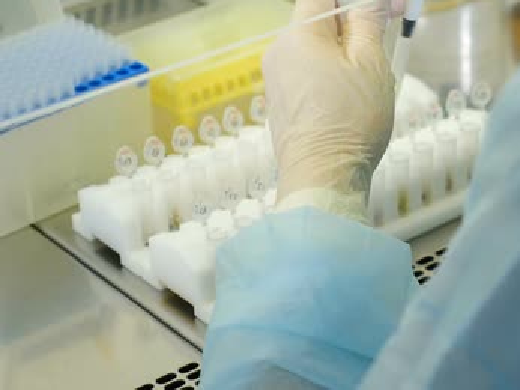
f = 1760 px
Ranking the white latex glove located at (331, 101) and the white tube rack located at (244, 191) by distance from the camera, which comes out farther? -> The white tube rack, it's more distant.
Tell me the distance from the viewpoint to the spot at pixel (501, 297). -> 0.790 m, roughly.
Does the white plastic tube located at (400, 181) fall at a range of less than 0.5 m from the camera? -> no
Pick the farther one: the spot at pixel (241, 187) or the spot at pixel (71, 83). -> The spot at pixel (241, 187) is the more distant one.
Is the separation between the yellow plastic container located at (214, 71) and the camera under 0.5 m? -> no
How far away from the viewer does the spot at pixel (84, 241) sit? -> Maybe 1.205 m.
